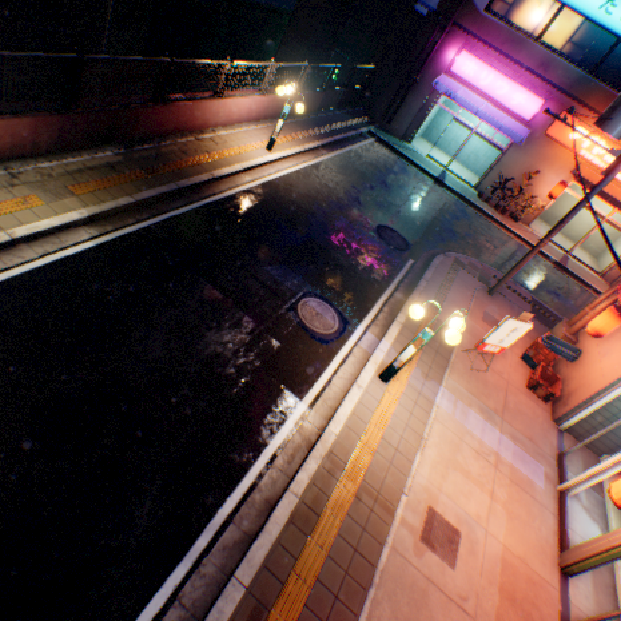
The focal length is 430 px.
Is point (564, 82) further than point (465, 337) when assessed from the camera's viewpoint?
Yes

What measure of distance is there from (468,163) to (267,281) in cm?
1953

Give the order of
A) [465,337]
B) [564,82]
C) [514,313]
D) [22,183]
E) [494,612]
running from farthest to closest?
1. [564,82]
2. [514,313]
3. [465,337]
4. [22,183]
5. [494,612]

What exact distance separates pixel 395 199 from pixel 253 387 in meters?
11.8

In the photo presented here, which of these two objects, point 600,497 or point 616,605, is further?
point 600,497

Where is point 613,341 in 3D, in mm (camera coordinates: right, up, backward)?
(7601, -696, -10935)

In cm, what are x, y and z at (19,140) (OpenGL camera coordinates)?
(-584, 343, -819)

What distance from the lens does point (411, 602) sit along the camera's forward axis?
6.50 meters

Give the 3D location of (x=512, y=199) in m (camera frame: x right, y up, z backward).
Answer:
(10.10, 5.66, -21.04)

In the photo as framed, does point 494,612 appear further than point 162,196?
No

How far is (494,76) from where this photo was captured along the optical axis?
63.1 feet

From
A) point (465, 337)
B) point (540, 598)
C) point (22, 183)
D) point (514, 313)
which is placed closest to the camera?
point (540, 598)

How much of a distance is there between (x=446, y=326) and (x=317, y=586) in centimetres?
758

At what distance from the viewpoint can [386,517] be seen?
718 cm

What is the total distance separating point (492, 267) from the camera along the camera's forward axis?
16.1m

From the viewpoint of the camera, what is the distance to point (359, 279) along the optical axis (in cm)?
1182

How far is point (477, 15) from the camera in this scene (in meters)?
18.3

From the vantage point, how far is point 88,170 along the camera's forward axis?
367 inches

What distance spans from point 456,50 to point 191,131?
14391 mm

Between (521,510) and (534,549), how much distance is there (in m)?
0.65

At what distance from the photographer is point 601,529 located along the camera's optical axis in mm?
9333

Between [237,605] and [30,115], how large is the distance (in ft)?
29.8

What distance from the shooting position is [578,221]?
23.4 m
